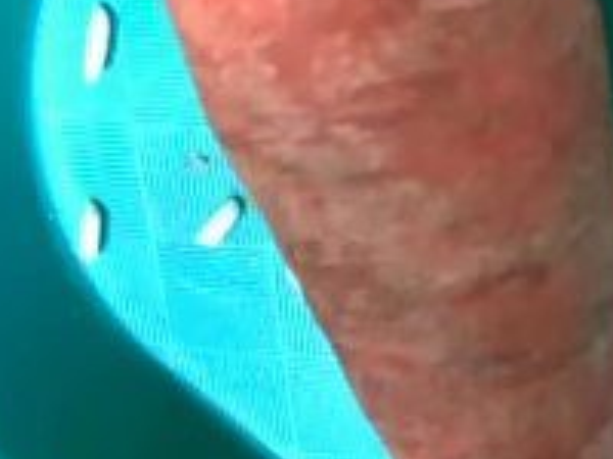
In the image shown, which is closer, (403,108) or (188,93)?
(403,108)

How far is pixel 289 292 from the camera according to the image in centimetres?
10.4

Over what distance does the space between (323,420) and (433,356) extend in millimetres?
39

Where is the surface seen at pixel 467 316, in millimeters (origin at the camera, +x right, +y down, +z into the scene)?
(11, 6, 70)

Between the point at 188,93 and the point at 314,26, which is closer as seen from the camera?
the point at 314,26

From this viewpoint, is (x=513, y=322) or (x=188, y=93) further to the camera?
(x=188, y=93)

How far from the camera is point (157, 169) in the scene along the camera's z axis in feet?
0.34

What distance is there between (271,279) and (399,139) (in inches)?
1.77

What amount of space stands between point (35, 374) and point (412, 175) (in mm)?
58

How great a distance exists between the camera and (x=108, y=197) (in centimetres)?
10.6

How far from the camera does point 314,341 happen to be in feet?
0.35

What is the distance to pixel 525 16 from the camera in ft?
0.20

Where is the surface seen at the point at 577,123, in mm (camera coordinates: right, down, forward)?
(18, -7, 65)

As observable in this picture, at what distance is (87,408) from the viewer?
11.0 cm

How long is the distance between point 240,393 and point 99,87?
35 millimetres

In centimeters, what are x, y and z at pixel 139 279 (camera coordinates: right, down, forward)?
(-1.6, 0.5, 10.9)

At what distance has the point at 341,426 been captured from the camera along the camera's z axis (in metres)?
0.11

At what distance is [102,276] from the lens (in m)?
0.11

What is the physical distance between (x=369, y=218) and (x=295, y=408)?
0.05m

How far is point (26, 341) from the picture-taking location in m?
0.11
